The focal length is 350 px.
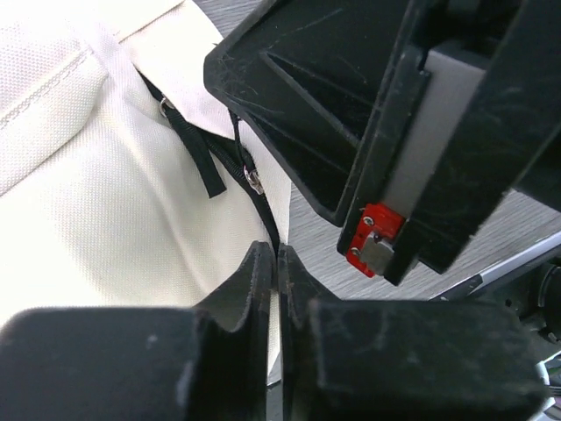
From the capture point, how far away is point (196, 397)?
0.106 feet

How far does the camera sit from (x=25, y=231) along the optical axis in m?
0.135

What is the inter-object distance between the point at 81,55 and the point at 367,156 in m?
0.120

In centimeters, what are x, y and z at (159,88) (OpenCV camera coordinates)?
(-5.8, -6.0, 16.4)

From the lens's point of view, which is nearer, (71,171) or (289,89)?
(289,89)

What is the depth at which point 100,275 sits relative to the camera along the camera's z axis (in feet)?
0.473

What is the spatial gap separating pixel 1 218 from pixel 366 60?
0.474ft

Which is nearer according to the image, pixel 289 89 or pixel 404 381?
pixel 404 381

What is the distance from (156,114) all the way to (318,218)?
0.117m

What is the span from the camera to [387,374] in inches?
1.19

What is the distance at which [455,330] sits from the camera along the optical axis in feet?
0.107

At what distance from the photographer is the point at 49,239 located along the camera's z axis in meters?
0.137

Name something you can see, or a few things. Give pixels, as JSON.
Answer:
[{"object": "thin black cord", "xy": [236, 132]}]

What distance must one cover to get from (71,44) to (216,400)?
134 millimetres

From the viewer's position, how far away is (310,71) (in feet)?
0.300

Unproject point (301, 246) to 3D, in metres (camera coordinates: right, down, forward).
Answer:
(0.013, 0.022, 0.223)

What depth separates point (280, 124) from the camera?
10.7 centimetres

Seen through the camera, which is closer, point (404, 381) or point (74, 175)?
point (404, 381)
